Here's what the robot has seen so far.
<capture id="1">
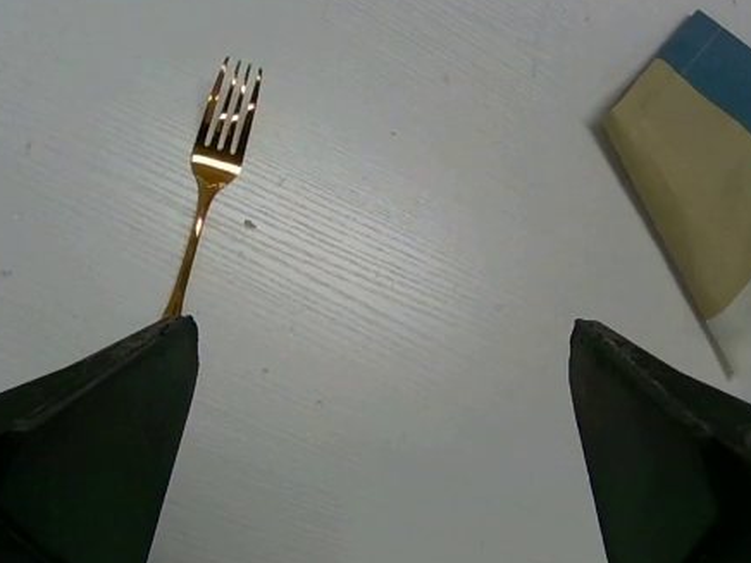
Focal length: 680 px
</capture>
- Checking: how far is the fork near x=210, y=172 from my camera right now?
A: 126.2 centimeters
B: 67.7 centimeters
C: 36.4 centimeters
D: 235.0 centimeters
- C
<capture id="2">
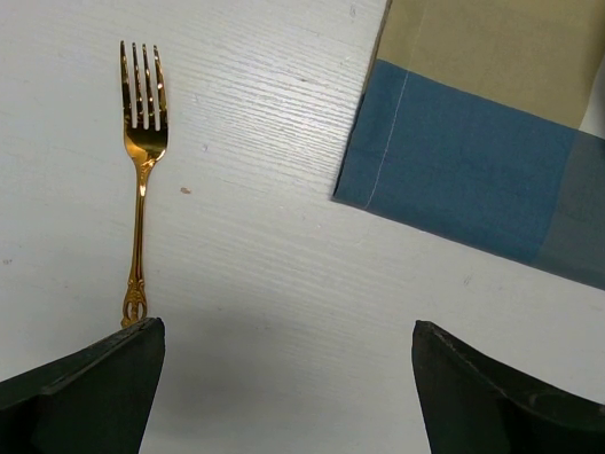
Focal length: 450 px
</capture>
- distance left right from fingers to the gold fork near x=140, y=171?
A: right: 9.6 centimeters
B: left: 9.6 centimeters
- B
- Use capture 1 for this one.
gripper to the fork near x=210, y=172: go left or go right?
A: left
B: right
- A
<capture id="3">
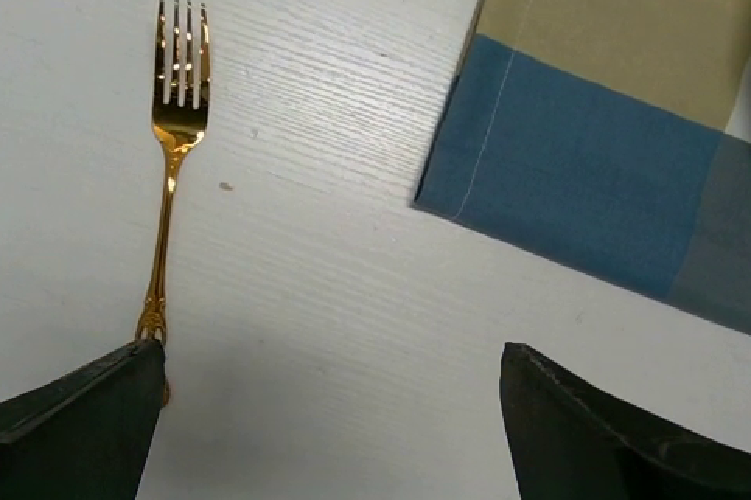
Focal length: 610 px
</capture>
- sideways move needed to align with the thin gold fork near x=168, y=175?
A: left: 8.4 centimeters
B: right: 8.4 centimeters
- A
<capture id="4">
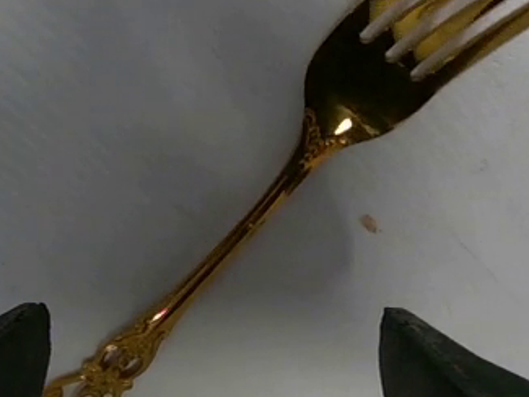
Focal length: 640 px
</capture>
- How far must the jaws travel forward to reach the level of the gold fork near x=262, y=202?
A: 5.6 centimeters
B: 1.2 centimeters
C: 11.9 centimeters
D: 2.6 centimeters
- D
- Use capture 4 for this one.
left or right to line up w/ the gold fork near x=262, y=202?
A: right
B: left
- A
